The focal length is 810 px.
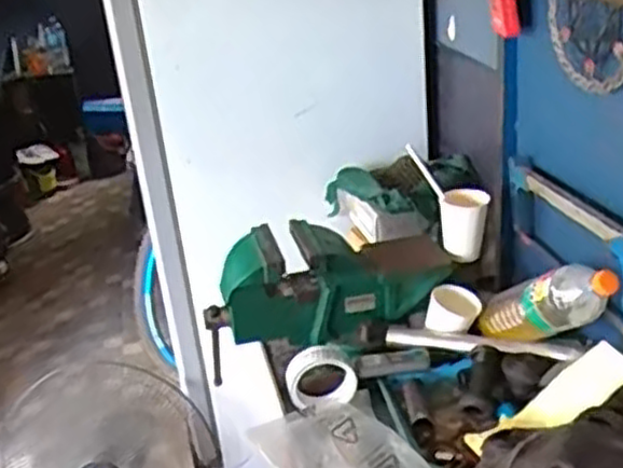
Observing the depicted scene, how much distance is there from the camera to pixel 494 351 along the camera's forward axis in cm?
111.6

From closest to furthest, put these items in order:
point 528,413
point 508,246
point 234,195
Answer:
point 528,413 < point 508,246 < point 234,195

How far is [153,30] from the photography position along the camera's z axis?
1.44 metres

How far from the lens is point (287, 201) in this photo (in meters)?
1.74

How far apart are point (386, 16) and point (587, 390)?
2.905ft

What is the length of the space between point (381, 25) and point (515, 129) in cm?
48.8

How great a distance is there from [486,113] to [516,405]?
0.68 m

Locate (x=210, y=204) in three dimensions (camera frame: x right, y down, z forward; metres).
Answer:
(-0.219, -0.064, 1.746)

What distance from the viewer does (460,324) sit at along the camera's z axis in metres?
1.16

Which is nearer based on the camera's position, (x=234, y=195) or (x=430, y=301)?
(x=430, y=301)

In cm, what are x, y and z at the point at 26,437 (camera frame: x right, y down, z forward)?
(-92.1, 65.7, 257.1)

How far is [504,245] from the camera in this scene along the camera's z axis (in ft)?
4.25

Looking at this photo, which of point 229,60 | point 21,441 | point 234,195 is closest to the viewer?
point 229,60

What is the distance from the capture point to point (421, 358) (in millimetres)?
1133

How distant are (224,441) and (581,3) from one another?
133.5 centimetres

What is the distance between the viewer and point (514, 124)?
4.035ft

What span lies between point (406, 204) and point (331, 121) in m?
0.31

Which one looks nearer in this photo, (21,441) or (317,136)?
(317,136)

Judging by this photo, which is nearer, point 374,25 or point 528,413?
point 528,413

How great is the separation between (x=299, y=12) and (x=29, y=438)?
1.73 meters

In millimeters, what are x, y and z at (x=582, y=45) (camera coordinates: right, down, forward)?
(321, -223, 970)

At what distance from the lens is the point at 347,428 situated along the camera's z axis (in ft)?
3.32

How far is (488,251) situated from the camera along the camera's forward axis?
151.6cm
